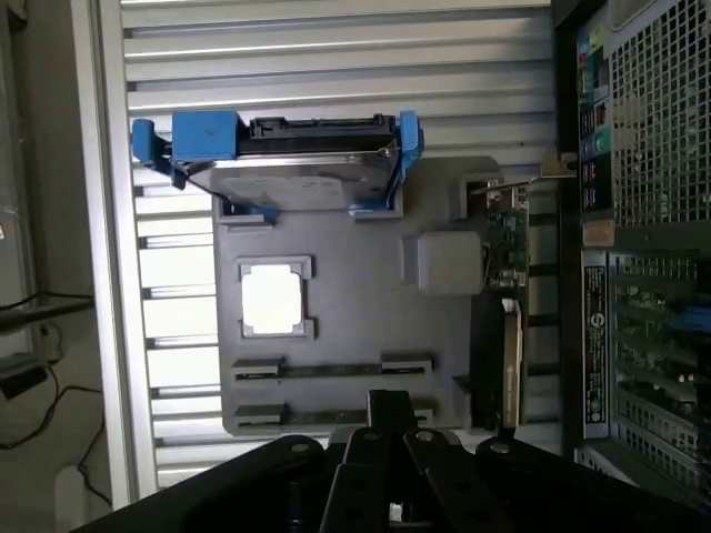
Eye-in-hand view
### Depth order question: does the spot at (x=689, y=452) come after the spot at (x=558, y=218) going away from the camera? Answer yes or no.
No

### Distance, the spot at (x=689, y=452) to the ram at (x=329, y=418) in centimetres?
22.8 centimetres

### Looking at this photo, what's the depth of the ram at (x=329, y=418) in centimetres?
33.3 centimetres

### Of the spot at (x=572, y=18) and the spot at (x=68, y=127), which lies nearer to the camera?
The spot at (x=572, y=18)

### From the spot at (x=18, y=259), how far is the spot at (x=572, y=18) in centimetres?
122.6 centimetres

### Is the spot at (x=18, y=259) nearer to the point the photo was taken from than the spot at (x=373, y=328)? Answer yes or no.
No

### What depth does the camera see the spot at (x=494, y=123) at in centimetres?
33.4 centimetres

